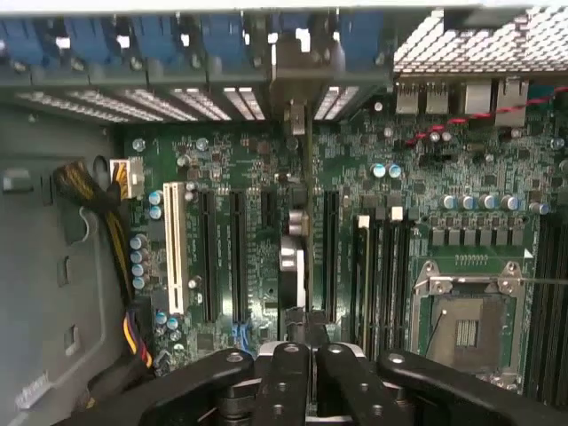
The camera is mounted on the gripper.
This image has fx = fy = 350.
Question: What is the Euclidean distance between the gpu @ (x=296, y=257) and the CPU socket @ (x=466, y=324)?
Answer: Approximately 154 millimeters

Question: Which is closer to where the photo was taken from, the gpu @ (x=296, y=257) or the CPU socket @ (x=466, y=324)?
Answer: The gpu

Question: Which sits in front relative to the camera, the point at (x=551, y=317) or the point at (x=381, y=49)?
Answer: The point at (x=381, y=49)

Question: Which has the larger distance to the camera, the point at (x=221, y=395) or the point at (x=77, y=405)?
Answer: The point at (x=77, y=405)

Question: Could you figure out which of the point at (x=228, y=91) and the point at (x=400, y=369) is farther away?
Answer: The point at (x=228, y=91)

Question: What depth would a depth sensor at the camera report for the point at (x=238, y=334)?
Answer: Approximately 232 millimeters

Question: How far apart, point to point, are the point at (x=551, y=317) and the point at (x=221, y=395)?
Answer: Approximately 246 millimeters

